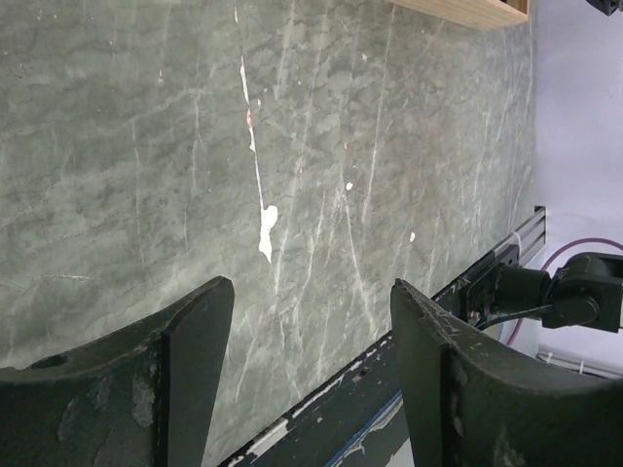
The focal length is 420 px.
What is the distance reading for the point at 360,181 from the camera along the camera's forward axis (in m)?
0.32

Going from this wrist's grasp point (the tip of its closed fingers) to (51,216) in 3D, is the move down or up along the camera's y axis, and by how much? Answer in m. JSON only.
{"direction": "up", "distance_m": 0.025}

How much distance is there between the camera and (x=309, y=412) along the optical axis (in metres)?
0.29

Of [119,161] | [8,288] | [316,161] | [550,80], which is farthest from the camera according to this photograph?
[550,80]

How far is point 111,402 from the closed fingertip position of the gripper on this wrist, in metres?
0.09

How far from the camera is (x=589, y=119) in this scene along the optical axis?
2.169 feet

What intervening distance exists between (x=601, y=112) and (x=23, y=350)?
0.79 metres

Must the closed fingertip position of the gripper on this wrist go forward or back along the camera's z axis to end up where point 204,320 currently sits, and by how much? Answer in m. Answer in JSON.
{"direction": "back", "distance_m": 0.033}

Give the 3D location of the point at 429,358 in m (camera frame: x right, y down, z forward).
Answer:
(0.026, 0.027, 0.090)

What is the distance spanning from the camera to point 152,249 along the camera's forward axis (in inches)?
7.74

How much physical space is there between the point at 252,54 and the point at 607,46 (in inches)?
25.70

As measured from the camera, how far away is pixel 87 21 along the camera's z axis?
0.552ft

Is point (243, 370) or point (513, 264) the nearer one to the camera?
point (243, 370)

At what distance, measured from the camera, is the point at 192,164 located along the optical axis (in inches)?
8.20

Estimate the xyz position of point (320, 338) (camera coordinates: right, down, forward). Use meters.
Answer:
(0.007, 0.073, 0.294)

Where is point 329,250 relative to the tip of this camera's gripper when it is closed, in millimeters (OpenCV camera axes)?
(13, -7, 144)

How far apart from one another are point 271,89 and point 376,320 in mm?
203

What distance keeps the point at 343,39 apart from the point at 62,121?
19.1 cm

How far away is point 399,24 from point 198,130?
0.22m

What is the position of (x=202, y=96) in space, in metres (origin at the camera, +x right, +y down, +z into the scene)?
(-0.053, -0.068, 0.210)

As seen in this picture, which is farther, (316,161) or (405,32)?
(405,32)

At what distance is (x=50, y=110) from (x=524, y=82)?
627 mm

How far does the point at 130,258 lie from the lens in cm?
19.0

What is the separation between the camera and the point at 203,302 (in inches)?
4.54

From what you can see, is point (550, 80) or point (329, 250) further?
point (550, 80)

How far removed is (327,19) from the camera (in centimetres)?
27.3

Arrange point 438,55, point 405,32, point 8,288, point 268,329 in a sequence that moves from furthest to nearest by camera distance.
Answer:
point 438,55, point 405,32, point 268,329, point 8,288
